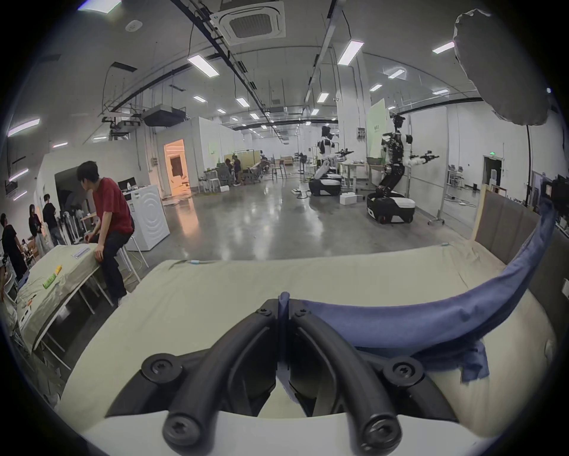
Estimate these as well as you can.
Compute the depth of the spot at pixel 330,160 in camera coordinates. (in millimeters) Measured from the camera, the spot at pixel 330,160 is 3402 mm away.
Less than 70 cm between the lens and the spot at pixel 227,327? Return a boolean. true
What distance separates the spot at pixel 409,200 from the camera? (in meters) Measured from the camera, the spot at pixel 409,200 is 1.963 m away.
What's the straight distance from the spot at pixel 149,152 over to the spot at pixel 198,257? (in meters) From the spot at pixel 149,152 to the spot at pixel 198,257 it is 6.751 m.
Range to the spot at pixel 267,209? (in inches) Measured from the camera, the spot at pixel 267,209 is 124.2 in away.
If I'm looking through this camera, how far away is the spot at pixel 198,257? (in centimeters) The distance between the lens and the spot at pixel 198,257 is 171.0 cm.
